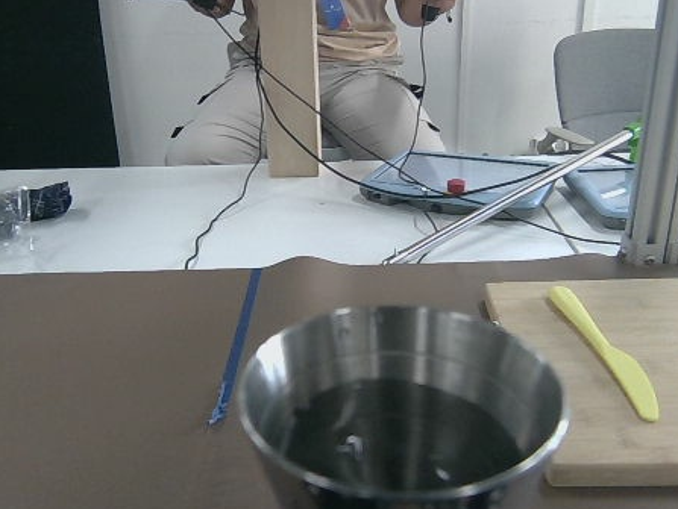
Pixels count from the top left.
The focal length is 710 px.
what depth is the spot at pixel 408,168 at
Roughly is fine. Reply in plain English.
Estimated at 122 centimetres.
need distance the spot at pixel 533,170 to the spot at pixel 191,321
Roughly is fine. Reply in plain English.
It comes to 77 centimetres.
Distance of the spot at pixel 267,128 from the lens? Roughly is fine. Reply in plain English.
Roughly 125 centimetres.
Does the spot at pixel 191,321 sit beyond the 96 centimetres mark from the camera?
no
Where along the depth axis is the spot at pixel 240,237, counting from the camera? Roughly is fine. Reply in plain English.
105 centimetres from the camera.
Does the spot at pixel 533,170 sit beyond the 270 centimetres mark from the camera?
no
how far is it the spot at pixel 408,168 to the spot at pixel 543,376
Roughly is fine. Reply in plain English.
Close to 98 centimetres.
